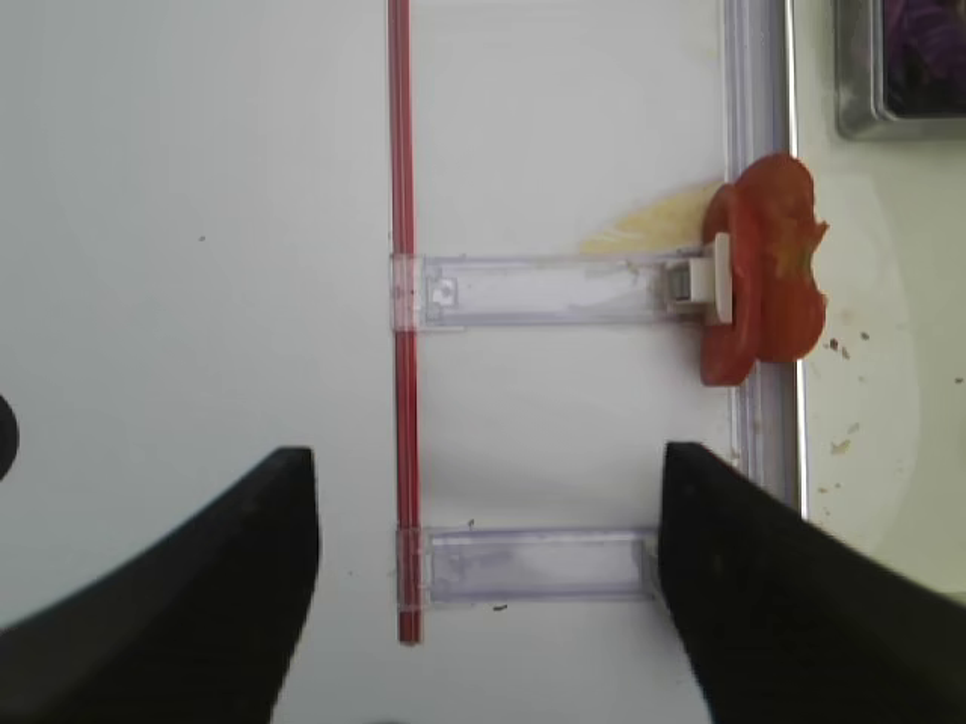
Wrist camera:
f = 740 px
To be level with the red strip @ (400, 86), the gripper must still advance 11 inches.
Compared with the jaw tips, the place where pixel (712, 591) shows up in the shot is lower.
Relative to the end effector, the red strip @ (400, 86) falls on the left.
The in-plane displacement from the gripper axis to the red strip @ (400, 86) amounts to 2 inches left and 2 inches up.
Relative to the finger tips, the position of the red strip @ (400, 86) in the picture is higher.
